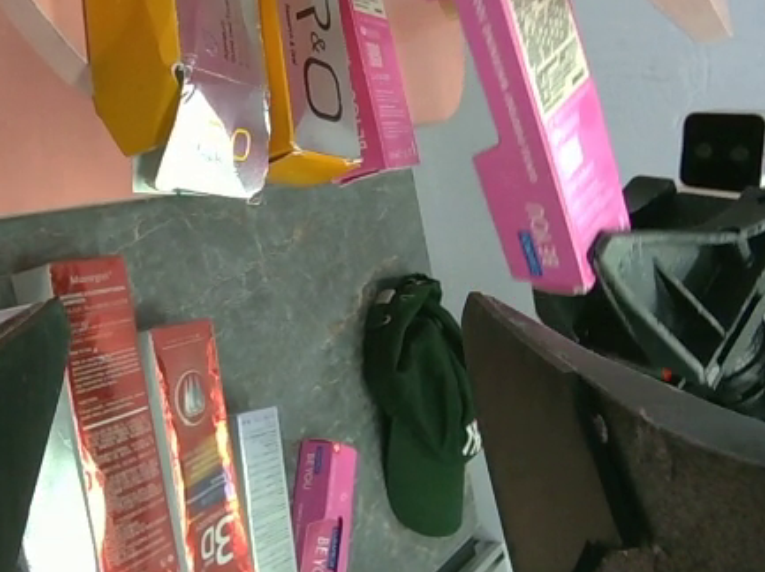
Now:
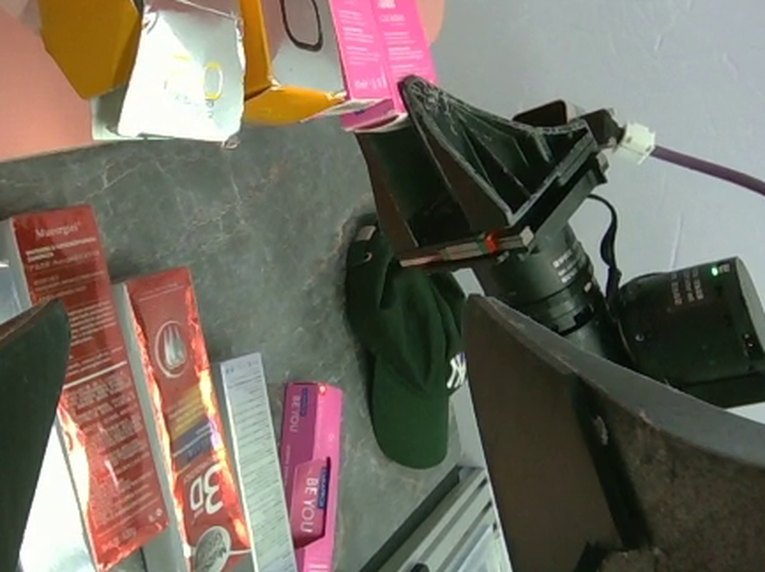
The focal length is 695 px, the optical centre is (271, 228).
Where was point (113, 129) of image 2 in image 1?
[151, 184]
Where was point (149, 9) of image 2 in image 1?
[188, 81]
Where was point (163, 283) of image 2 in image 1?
[186, 333]
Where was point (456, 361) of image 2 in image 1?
[472, 427]
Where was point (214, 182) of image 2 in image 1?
[239, 240]
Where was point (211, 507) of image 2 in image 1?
[221, 558]
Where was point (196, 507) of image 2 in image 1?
[207, 556]
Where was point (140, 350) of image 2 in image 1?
[161, 396]
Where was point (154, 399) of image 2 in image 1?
[172, 446]
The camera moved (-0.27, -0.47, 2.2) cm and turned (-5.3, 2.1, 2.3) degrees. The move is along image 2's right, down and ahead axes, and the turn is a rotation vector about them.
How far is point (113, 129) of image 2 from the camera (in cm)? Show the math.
Same point in image 1: (151, 184)
Lens distortion: small
With the camera's turn undone = (151, 184) rotated by (5.3, -2.1, -2.3) degrees = (120, 124)
Parallax in x = 120 - 113 = 7 px, too small to triangulate
Depth by eye ≈ 18.9 cm
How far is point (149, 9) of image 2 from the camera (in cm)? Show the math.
Same point in image 1: (188, 81)
Lens distortion: small
With the camera's turn undone = (188, 81) rotated by (5.3, -2.1, -2.3) degrees = (152, 15)
Parallax in y = 15 - 9 = 6 px, too small to triangulate
Depth by eye ≈ 17.9 cm
